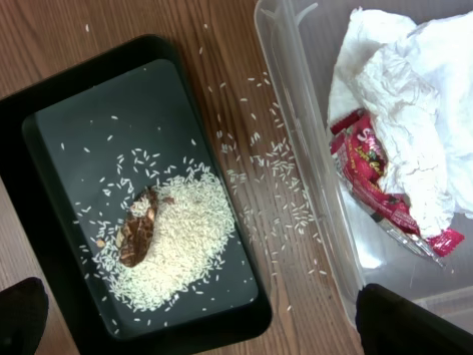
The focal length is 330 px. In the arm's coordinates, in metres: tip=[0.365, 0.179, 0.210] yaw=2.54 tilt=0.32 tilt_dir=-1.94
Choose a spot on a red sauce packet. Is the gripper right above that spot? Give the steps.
Red sauce packet: at (357, 151)
Where the gripper would land: (220, 186)
Error right in the picture ≈ 0.111 m
Error up in the picture ≈ 0.034 m
Picture right, in the arm's axes = (cos(yaw), sin(yaw)) = (cos(2.54), sin(2.54)) = (-0.824, 0.566)
Picture up, in the arm's axes = (-sin(yaw), cos(yaw)) = (-0.566, -0.824)
Move = error right × picture right + error up × picture up = 0.111 × (-0.824, 0.566) + 0.034 × (-0.566, -0.824) = (-0.111, 0.035) m
New position = tip + move = (0.365, 0.179) + (-0.111, 0.035) = (0.254, 0.214) m
Length of the move = √((-0.111)² + 0.035²) = 0.116 m
Lined up (within 0.02 m)? 0.116 ≥ 0.02, so no
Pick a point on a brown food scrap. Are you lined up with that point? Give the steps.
Brown food scrap: at (136, 232)
Where the gripper would land: (220, 186)
Error right in the picture ≈ -0.074 m
Error up in the picture ≈ -0.040 m
Picture right, in the arm's axes = (cos(yaw), sin(yaw)) = (cos(2.54), sin(2.54)) = (-0.824, 0.566)
Picture up, in the arm's axes = (-sin(yaw), cos(yaw)) = (-0.566, -0.824)
Move = error right × picture right + error up × picture up = -0.074 × (-0.824, 0.566) + (-0.040) × (-0.566, -0.824) = (0.084, -0.009) m
New position = tip + move = (0.365, 0.179) + (0.084, -0.009) = (0.449, 0.170) m
Length of the move = √(0.084² + (-0.009)²) = 0.084 m
Lined up (within 0.02 m)? 0.084 ≥ 0.02, so no
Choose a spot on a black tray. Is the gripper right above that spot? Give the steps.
Black tray: at (127, 84)
Where the gripper would land: (220, 186)
Error right in the picture ≈ -0.086 m
Error up in the picture ≈ 0.091 m
Picture right, in the arm's axes = (cos(yaw), sin(yaw)) = (cos(2.54), sin(2.54)) = (-0.824, 0.566)
Picture up, in the arm's axes = (-sin(yaw), cos(yaw)) = (-0.566, -0.824)
Move = error right × picture right + error up × picture up = -0.086 × (-0.824, 0.566) + 0.091 × (-0.566, -0.824) = (0.019, -0.124) m
New position = tip + move = (0.365, 0.179) + (0.019, -0.124) = (0.384, 0.055) m
Length of the move = √(0.019² + (-0.124)²) = 0.125 m
Lined up (within 0.02 m)? 0.125 ≥ 0.02, so no
